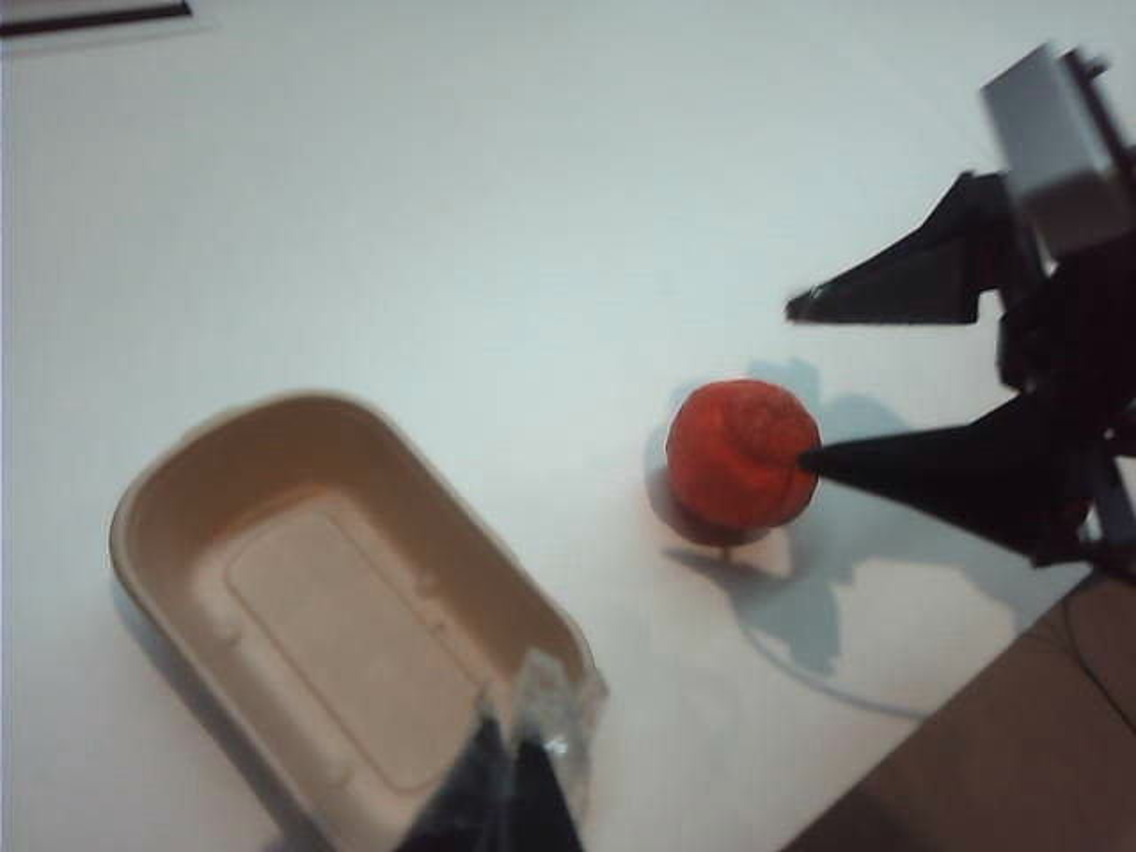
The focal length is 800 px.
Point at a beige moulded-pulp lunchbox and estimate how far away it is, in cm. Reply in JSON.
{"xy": [341, 602], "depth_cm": 34.1}
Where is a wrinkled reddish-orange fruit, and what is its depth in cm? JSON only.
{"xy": [739, 433], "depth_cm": 36.0}
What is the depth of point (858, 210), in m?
0.580
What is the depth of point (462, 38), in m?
0.565
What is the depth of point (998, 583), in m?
0.437
